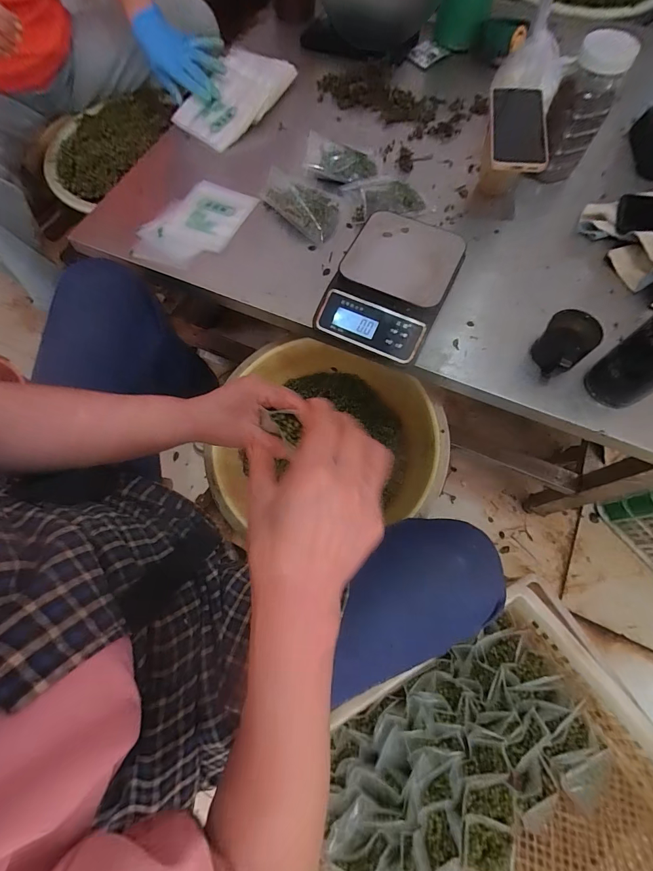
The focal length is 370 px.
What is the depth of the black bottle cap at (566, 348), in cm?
47.2
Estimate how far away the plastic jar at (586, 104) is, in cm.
56.6
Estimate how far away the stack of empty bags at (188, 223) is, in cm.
58.7
